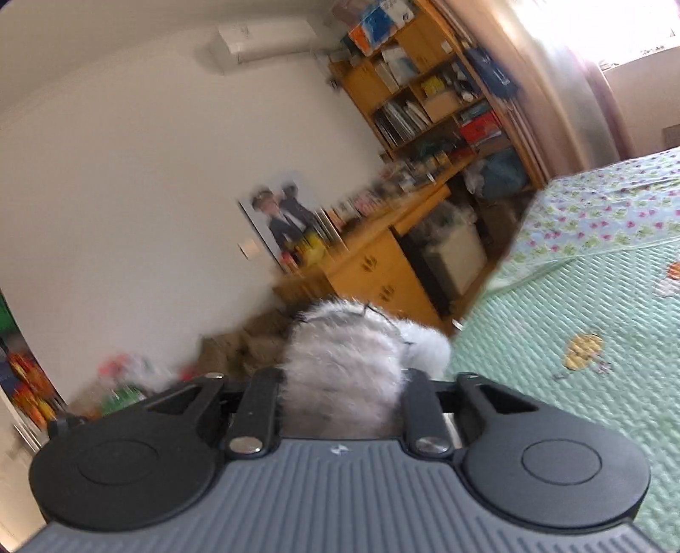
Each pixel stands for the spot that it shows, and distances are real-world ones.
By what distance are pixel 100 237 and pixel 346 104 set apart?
2144 mm

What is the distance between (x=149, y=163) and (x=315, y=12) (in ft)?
7.065

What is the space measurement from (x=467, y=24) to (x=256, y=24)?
5.338 feet

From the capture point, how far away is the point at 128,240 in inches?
55.67

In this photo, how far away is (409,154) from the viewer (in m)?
2.538

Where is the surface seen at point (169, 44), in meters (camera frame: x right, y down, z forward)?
(-1.232, -1.641, 1.539)

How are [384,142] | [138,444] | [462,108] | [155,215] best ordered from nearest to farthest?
[138,444], [155,215], [462,108], [384,142]

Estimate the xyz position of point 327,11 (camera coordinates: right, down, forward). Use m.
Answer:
(-0.147, -2.563, 2.279)

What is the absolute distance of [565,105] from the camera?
5.065 ft

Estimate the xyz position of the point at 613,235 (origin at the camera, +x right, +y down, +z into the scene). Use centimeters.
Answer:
(77.6, -11.2, 65.5)

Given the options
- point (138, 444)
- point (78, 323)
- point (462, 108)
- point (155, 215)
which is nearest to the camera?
point (138, 444)

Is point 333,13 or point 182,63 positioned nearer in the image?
point 182,63

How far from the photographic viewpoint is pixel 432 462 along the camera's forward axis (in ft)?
0.166

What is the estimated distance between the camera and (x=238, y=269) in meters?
1.771

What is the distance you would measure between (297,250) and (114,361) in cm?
125.4

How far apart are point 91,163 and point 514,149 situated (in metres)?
2.716

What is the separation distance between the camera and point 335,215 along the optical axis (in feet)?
6.921

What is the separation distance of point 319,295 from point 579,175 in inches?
55.97

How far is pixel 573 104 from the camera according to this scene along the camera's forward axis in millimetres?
1508

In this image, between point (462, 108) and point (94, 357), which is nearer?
point (94, 357)

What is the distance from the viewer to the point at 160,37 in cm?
141.2

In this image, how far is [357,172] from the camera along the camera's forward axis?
2.407 m

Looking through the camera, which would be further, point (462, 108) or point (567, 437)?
point (462, 108)
